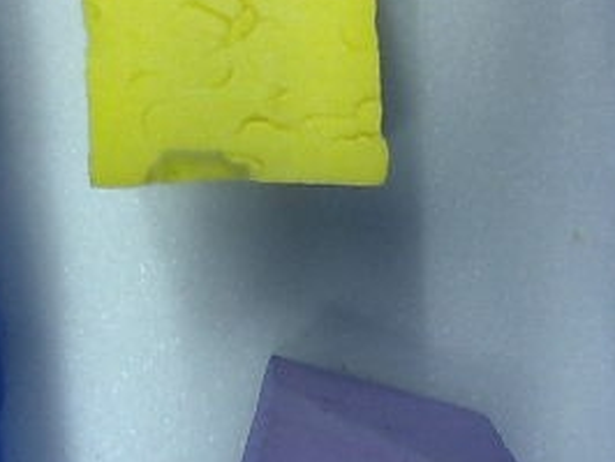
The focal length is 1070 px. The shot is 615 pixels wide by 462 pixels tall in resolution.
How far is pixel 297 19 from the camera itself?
0.20 m

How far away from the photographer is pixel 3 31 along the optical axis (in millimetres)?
253

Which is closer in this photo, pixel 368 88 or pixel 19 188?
pixel 368 88

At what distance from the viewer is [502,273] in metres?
0.26

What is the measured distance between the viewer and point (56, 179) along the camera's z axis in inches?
10.12

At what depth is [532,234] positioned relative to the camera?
0.858 feet

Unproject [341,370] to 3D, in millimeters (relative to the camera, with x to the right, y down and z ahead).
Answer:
(8, 35, 264)

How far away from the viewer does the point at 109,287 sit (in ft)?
0.85

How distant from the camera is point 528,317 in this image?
0.866 feet

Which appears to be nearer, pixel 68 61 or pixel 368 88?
pixel 368 88

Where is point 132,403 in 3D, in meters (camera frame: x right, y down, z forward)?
(-0.044, 0.043, 0.264)

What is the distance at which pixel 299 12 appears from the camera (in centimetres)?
20.1

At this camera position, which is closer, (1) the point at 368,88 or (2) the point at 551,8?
(1) the point at 368,88

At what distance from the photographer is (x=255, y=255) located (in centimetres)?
26.2

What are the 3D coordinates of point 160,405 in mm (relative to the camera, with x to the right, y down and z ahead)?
(-37, 44, 264)

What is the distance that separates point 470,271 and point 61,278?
0.10 meters

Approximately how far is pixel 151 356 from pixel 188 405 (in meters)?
0.01

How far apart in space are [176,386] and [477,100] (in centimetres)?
10.1

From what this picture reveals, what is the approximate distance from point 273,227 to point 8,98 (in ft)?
0.23

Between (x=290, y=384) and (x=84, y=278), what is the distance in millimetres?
60

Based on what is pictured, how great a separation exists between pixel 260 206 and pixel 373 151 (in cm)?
6.2
